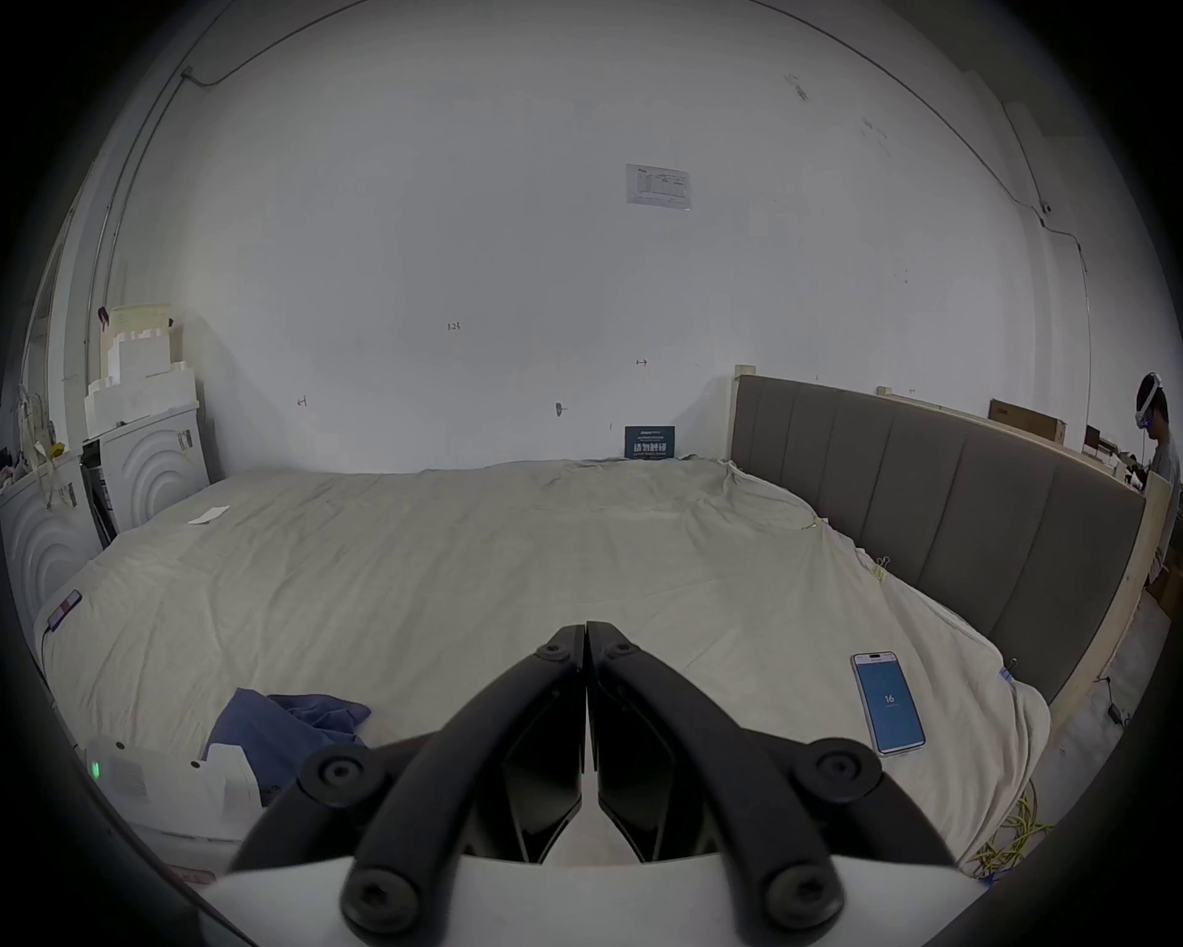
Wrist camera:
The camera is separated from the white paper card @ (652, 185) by ninety centimetres.
